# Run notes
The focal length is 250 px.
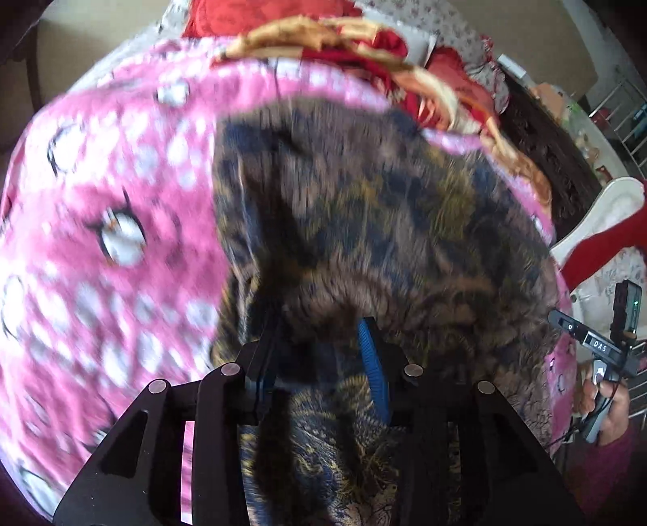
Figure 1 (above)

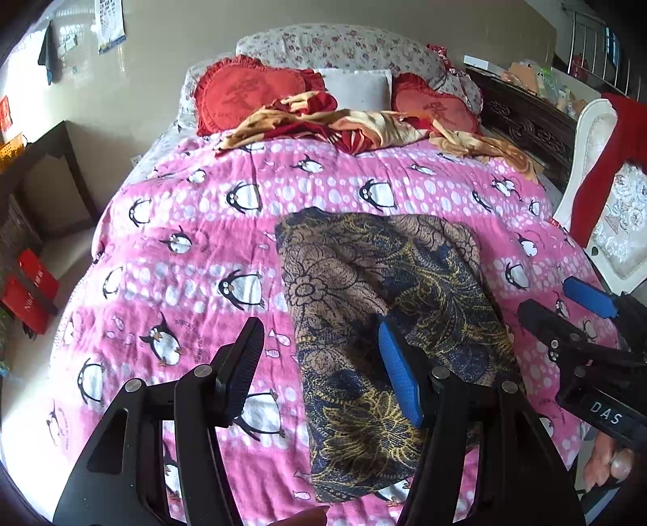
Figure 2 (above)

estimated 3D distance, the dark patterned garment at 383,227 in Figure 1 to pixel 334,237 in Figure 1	1.5 inches
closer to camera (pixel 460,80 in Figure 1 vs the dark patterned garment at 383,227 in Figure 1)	The dark patterned garment at 383,227 in Figure 1
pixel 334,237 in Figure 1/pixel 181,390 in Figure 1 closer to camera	Pixel 181,390 in Figure 1
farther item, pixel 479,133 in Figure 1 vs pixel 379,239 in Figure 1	Pixel 479,133 in Figure 1
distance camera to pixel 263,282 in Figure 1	5.0 inches
